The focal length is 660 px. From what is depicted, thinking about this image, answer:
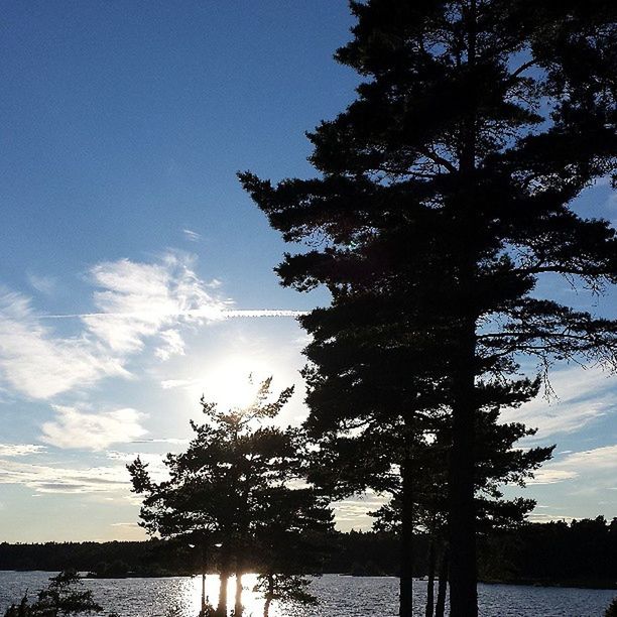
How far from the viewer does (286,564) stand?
123 ft

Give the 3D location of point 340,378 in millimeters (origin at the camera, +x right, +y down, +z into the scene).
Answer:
(995, 2196, 20688)

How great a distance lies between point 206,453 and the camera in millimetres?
33656

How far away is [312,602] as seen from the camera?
4219 cm

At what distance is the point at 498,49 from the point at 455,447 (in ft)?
30.6

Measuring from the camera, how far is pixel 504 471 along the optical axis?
94.1ft

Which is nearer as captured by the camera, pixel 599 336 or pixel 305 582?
pixel 599 336

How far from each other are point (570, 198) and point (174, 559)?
32.5 m

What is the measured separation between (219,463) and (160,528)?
5.32m

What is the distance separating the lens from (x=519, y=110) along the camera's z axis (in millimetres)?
16078

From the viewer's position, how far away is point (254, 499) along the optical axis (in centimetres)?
3322

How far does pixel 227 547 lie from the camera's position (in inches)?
1315

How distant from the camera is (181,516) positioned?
34344 millimetres

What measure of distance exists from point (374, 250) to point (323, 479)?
1237cm

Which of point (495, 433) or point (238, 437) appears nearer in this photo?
point (495, 433)

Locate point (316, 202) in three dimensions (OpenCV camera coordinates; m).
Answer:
(0.18, -2.46, 15.29)

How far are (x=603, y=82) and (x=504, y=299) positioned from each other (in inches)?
202

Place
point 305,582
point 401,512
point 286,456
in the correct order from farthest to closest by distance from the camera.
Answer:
point 305,582 > point 286,456 > point 401,512

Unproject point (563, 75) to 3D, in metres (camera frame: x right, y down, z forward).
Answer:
(5.66, -5.19, 14.69)

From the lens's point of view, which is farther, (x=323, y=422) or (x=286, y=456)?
(x=286, y=456)

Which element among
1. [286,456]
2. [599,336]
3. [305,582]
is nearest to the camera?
[599,336]

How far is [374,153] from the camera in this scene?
15.5 m

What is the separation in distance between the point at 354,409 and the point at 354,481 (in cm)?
752
